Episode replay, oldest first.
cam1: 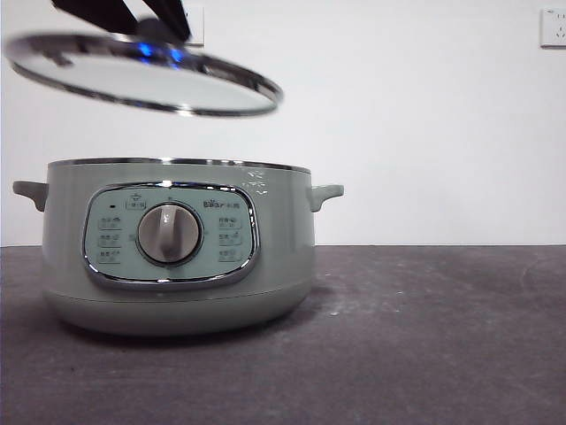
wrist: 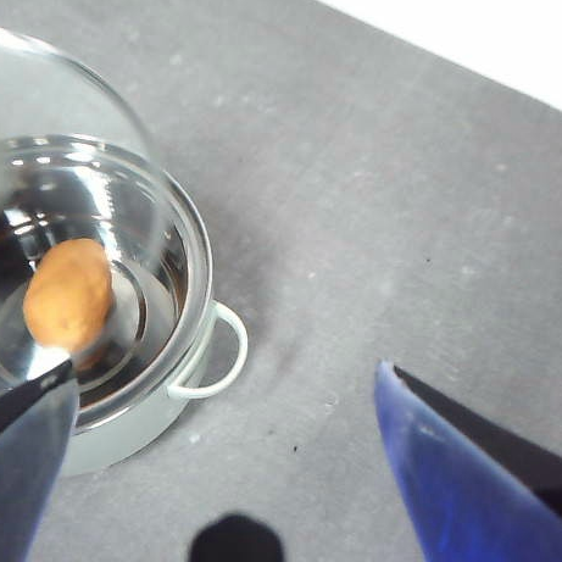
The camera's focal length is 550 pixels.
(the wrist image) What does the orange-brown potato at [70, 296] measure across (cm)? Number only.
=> 6.4
